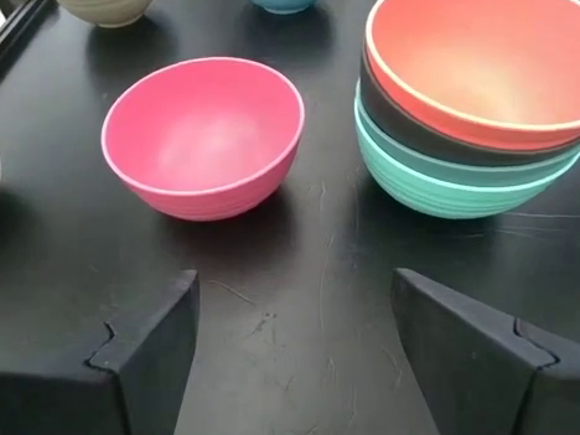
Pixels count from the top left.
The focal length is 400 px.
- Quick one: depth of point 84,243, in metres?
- ~0.315 m
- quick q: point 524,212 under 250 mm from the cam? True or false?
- false
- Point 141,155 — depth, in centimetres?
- ~31.5 cm
